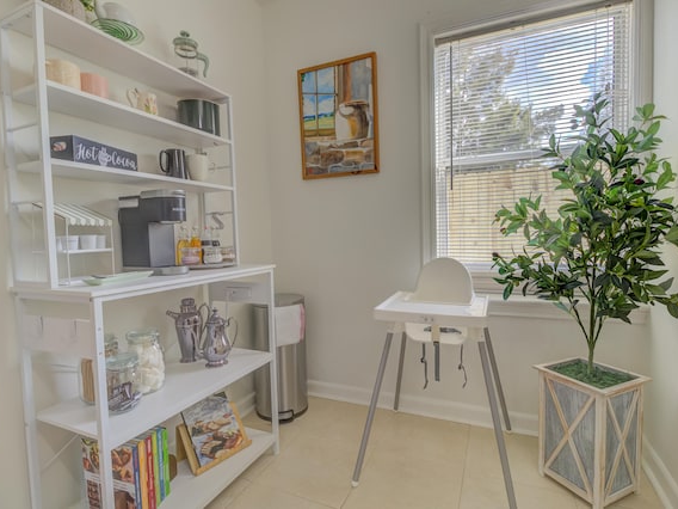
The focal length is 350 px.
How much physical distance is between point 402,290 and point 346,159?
2.84 feet

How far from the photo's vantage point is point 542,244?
1.36m

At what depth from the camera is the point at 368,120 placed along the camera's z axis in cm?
205

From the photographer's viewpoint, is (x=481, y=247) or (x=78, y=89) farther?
(x=481, y=247)

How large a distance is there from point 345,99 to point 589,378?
188cm

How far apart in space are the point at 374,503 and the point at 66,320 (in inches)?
49.9

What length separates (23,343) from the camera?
3.72 feet

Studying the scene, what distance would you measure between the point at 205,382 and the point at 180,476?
1.41ft

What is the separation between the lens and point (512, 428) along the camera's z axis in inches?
71.3

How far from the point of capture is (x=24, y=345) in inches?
44.6

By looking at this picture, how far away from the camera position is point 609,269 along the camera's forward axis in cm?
123

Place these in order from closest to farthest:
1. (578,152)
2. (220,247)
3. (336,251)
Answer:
(578,152), (220,247), (336,251)

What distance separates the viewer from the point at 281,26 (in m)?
2.27

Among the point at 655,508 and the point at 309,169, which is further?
the point at 309,169

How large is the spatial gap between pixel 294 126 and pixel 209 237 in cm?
103

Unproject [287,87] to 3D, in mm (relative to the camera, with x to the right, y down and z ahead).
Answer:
(-338, -1093, 2277)

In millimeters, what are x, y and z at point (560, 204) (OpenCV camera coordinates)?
(1128, -252, 1729)

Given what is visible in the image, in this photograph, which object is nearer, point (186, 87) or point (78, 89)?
point (78, 89)

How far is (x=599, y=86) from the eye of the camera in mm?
1637

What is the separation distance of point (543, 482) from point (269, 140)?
2370 millimetres

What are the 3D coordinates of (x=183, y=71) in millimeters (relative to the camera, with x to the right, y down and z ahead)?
(-706, -833, 1589)

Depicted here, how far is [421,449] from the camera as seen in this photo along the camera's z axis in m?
1.69

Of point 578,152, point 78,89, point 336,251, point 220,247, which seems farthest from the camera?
point 336,251
